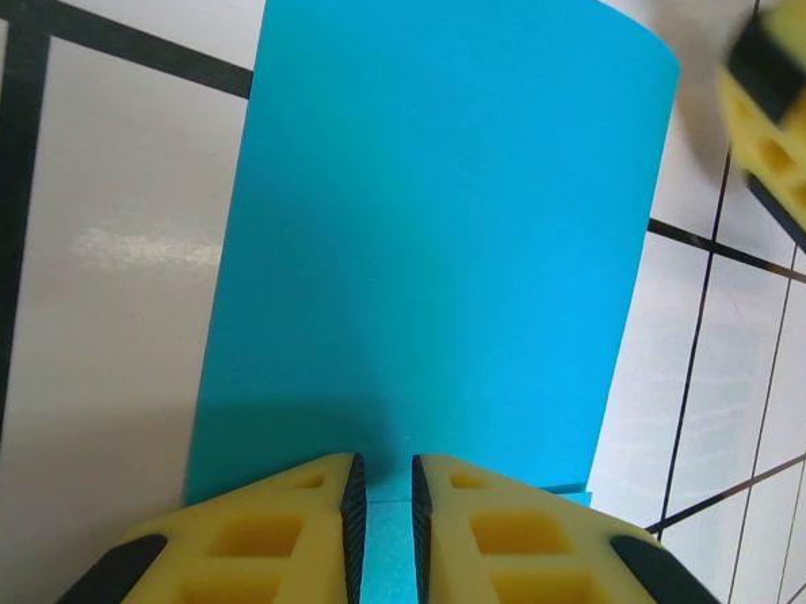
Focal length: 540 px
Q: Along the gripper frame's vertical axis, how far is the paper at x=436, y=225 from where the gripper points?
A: The up/down offset of the paper at x=436, y=225 from the tool axis, in gripper coordinates, is 3.8 cm up.
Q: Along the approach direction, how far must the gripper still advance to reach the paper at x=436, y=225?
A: The approach depth from the fingertips to the paper at x=436, y=225 is about 2.5 cm.
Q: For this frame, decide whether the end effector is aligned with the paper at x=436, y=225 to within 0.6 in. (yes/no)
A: No.
